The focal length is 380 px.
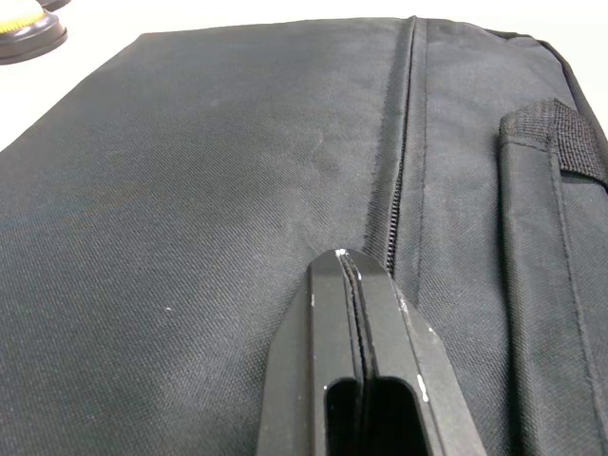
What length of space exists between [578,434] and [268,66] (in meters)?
0.185

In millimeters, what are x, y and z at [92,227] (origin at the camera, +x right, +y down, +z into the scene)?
(-65, 0, 114)

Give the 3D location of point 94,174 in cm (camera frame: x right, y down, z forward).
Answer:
(-7.7, -1.9, 13.5)

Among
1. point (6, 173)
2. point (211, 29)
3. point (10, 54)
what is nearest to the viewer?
point (6, 173)

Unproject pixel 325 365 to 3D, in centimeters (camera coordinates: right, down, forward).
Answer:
(0.3, 2.2, 6.0)

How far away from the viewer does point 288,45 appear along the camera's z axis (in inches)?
8.15

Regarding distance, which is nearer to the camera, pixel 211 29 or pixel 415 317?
pixel 415 317

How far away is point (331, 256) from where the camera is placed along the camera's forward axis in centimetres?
8.8

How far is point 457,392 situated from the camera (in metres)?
0.061

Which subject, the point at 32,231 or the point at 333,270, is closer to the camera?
the point at 333,270

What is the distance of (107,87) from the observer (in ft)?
0.621

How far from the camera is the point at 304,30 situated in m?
0.218

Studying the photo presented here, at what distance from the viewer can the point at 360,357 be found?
6.0cm

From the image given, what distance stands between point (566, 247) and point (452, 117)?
2.84 inches

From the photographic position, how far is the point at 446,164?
0.132 metres

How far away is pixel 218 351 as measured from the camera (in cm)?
8.4

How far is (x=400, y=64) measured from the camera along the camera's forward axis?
0.609 feet

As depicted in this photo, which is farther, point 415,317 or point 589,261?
point 589,261

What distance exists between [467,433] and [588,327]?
0.058m

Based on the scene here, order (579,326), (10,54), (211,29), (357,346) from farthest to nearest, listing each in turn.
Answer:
1. (10,54)
2. (211,29)
3. (579,326)
4. (357,346)

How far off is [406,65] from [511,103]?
0.052m

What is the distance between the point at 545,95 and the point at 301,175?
13.3cm

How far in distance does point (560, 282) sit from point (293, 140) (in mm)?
95
